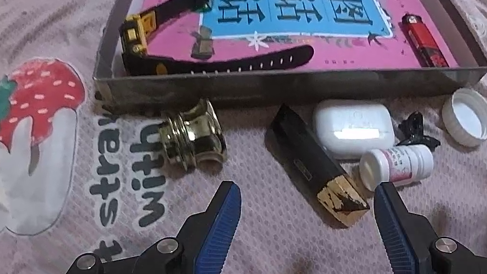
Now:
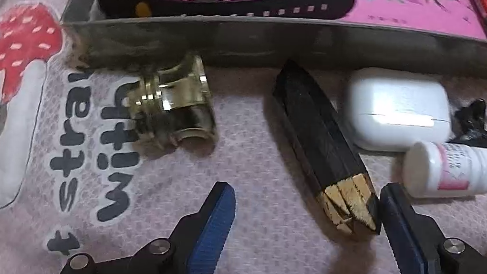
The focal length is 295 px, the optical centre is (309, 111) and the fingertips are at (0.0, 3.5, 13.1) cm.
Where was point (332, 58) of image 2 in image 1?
[301, 95]
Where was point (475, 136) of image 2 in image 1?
[415, 140]
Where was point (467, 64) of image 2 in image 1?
[406, 87]
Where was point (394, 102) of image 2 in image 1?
[349, 123]
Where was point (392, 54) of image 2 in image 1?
[345, 87]
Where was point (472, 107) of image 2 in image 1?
[411, 119]
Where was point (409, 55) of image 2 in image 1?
[359, 86]
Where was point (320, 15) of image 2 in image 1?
[288, 65]
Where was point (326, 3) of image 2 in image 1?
[292, 55]
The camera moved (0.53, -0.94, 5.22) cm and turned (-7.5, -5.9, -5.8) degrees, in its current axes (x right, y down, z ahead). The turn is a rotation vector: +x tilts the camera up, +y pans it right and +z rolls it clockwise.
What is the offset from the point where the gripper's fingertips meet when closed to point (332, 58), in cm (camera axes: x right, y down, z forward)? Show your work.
Match in image 1: (301, 95)
Lens distortion: small
With the camera's turn undone = (301, 95) rotated by (7.5, 5.9, 5.8) degrees = (335, 57)
Parallax in x = 335 - 332 = 3 px, too small to triangulate
Estimated depth: about 13.8 cm
Right of the camera = (x - centre x) * depth / focal length = (332 - 309) * 13.8 / 295 = 1.1 cm
Down from the camera = (y - centre y) * depth / focal length = (58 - 111) * 13.8 / 295 = -2.5 cm
Offset = (right, down, depth) - fingertips = (1.1, -2.5, 13.8) - (0.0, 3.5, 13.1) = (1.1, -6.0, 0.7) cm
Is that point where the fingertips would close? no
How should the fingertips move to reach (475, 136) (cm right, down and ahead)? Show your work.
Match in image 1: (415, 140)
Lens distortion: too large to triangulate
Estimated depth: about 14.0 cm
Right of the camera: about 8.9 cm
Down from the camera: about 1.3 cm
Offset = (right, down, depth) - fingertips = (8.9, 1.3, 14.0) - (0.0, 3.5, 13.1) = (8.9, -2.2, 0.9) cm
Is that point where the fingertips would close? no
